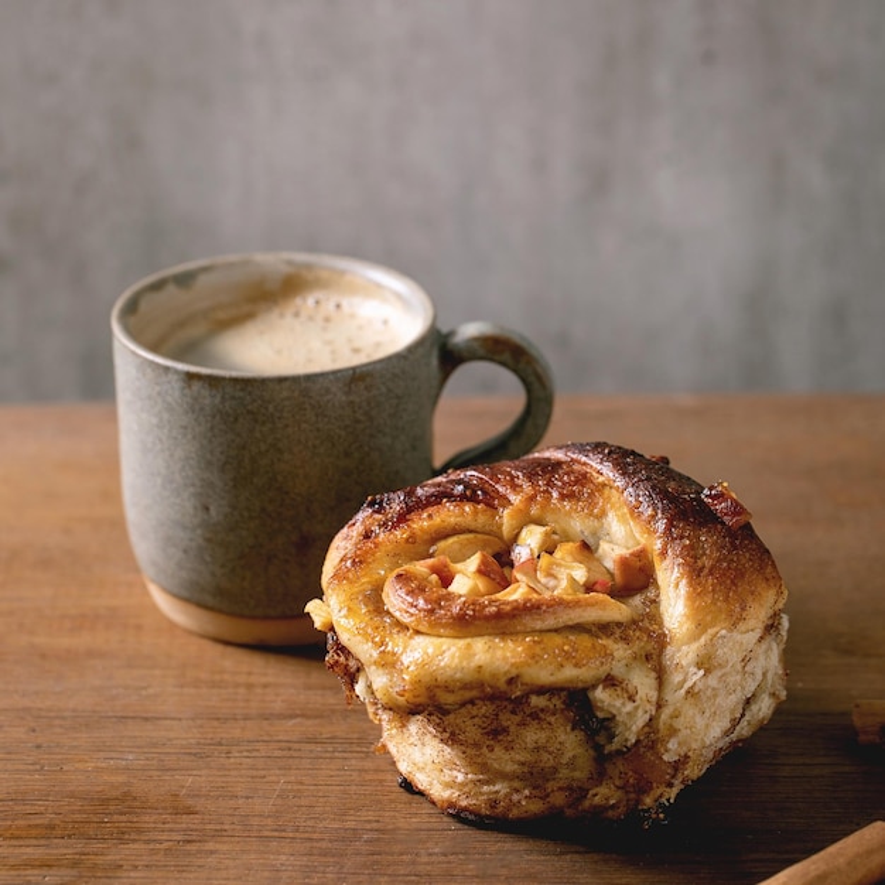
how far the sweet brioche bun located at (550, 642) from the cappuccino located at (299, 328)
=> 0.153 metres
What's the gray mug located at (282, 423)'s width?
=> 0.079 metres
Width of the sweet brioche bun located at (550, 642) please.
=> 0.103 metres
